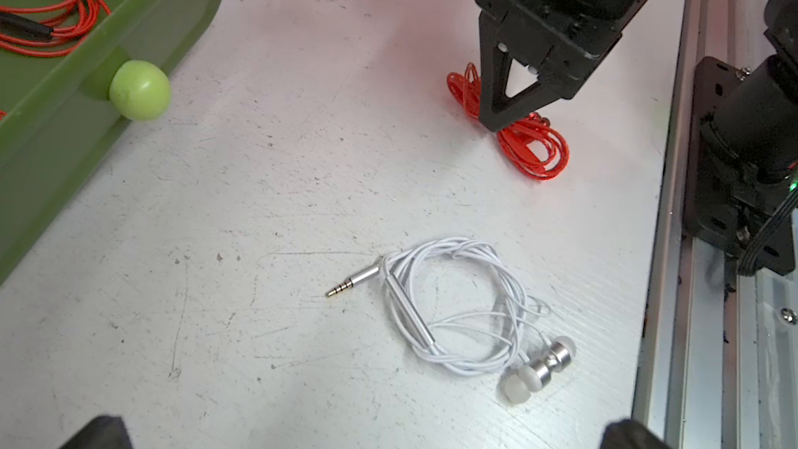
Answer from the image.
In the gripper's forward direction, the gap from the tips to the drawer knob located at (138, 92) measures 121 millimeters.
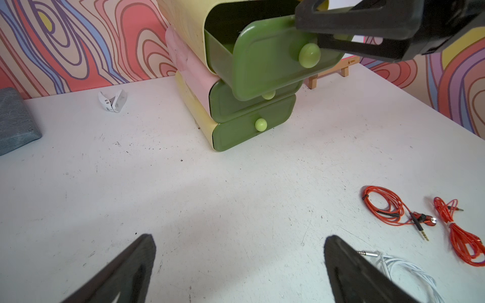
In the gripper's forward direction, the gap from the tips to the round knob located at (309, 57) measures 146 millimeters.
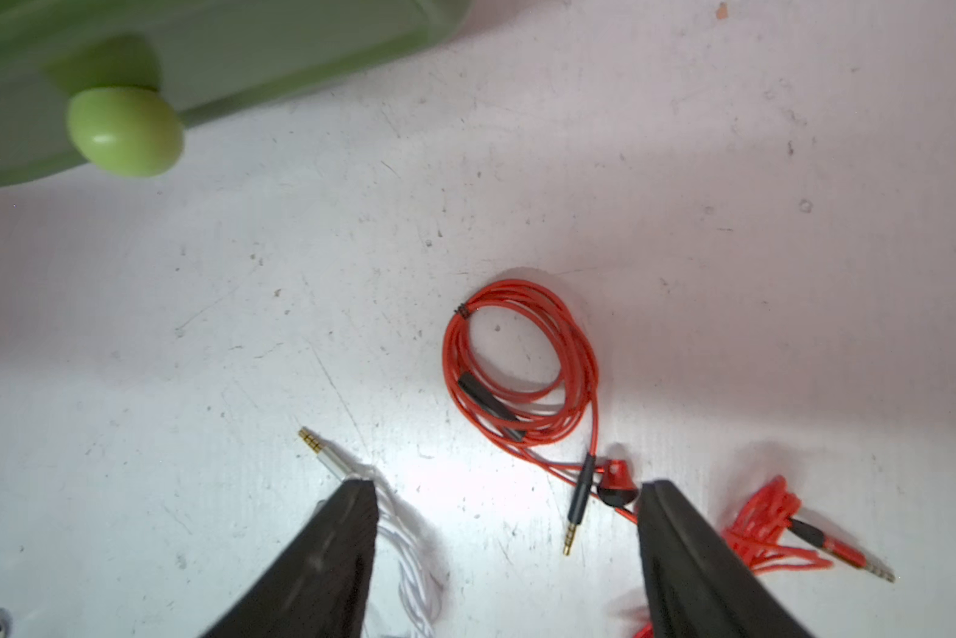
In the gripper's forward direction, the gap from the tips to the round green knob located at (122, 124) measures 49 millimeters.
